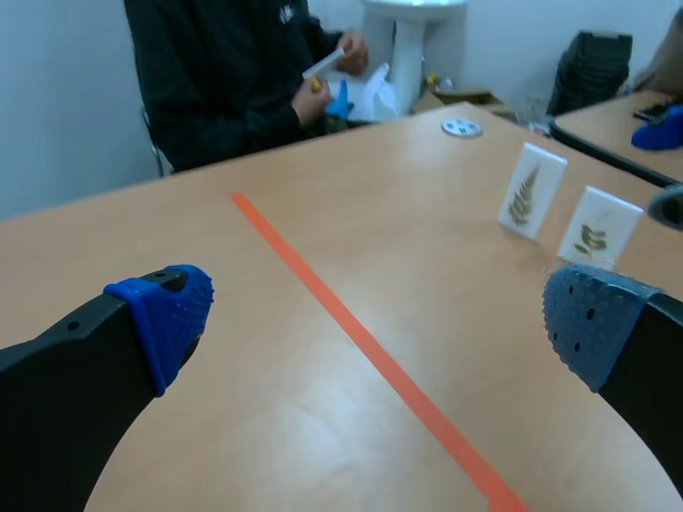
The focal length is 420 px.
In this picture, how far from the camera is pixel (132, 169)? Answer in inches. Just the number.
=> 41.5
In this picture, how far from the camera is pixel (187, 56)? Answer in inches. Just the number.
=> 30.8
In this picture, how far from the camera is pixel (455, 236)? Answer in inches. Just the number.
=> 21.6
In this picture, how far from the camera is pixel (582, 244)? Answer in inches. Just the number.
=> 19.8
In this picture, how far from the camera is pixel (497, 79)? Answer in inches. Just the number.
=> 89.0
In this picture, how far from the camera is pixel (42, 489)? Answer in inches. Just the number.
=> 2.5
